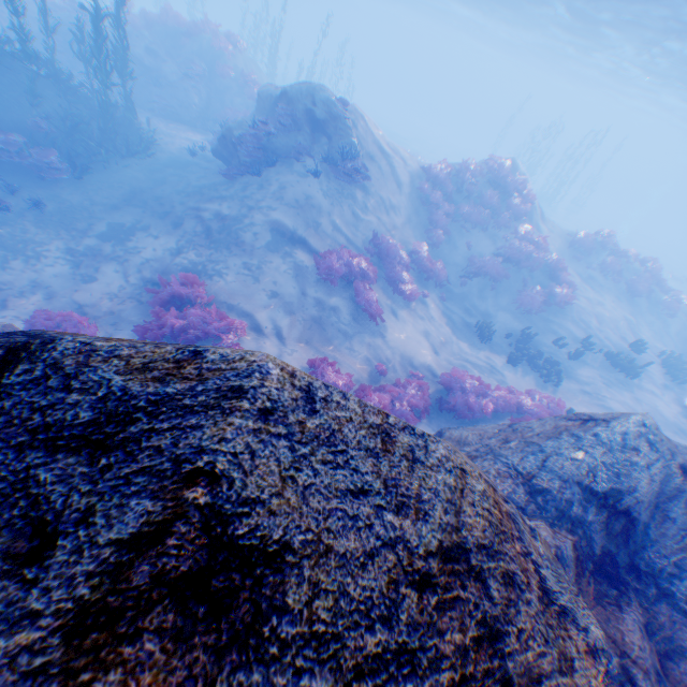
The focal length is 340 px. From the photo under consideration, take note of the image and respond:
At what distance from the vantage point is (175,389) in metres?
1.32

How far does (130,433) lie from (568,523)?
528cm

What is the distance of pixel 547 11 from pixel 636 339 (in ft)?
86.9

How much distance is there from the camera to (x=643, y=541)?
477 cm

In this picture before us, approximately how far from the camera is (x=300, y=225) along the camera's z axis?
40.8ft

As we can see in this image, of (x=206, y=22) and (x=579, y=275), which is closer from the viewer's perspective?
(x=579, y=275)

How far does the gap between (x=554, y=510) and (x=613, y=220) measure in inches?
2409

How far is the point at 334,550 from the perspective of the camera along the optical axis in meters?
1.26

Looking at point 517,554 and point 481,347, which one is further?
point 481,347

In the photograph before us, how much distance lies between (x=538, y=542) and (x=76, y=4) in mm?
29715

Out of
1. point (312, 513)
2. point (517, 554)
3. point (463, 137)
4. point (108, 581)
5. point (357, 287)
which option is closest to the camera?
point (108, 581)

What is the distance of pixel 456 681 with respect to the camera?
133cm

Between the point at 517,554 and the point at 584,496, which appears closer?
the point at 517,554

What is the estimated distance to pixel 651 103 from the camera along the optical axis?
42.8 m

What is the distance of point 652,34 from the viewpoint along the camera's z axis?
70.7 feet

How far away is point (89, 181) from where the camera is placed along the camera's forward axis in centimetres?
1278

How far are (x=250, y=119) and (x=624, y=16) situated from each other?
23.4 metres

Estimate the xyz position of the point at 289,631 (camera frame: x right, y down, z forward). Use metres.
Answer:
(-0.17, 0.89, 1.06)

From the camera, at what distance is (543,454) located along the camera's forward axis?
17.2ft

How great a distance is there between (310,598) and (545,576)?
2181 millimetres

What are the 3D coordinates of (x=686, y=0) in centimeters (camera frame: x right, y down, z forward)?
(1590, -1590, 1592)

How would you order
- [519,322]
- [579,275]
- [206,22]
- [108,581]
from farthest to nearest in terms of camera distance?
[206,22] → [579,275] → [519,322] → [108,581]

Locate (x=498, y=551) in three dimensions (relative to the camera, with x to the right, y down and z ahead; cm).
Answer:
(84, 112, 186)
